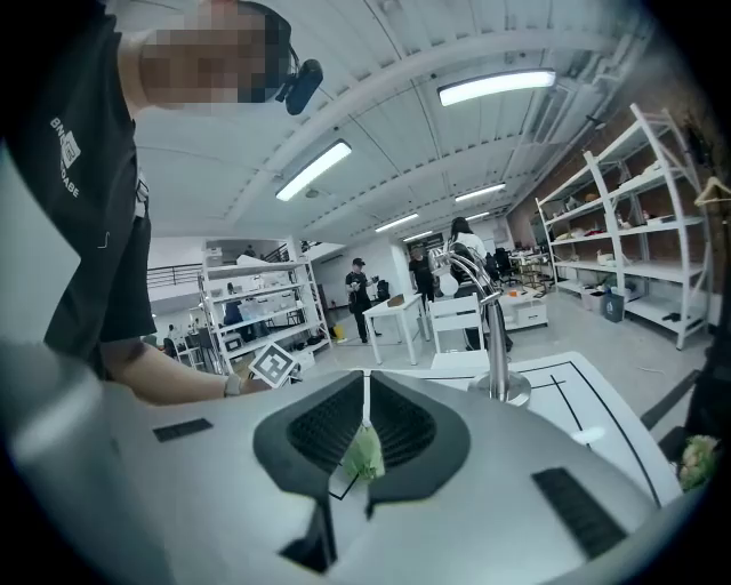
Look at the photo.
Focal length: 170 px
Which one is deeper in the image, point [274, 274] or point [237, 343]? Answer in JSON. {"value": "point [274, 274]"}
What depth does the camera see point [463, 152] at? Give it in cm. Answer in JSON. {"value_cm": 220}
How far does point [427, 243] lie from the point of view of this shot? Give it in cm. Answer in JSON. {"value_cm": 510}
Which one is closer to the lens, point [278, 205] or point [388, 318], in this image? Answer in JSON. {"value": "point [278, 205]"}
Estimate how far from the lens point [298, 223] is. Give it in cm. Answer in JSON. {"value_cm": 379}
